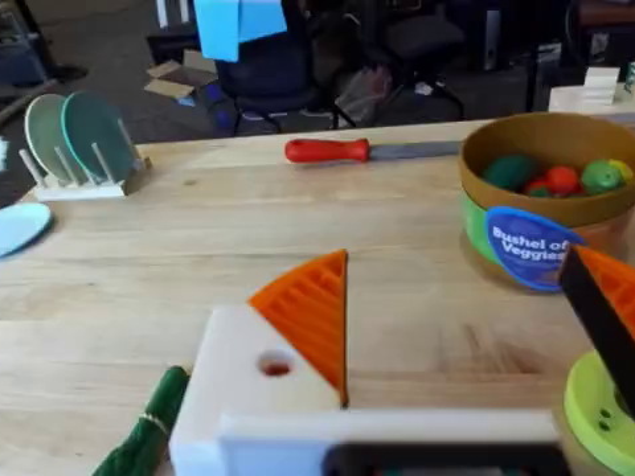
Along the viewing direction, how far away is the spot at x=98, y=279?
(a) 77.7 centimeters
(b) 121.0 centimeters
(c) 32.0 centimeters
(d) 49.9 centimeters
d
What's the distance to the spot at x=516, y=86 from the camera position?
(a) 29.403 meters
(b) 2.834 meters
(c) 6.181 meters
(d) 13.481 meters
b
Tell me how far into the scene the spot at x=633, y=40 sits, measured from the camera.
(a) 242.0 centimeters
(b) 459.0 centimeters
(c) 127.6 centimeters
c
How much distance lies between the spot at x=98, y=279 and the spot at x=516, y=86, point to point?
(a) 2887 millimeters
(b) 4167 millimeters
a
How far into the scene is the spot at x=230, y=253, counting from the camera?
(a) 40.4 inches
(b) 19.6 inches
b
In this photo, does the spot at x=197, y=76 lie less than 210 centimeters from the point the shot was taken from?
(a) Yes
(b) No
b
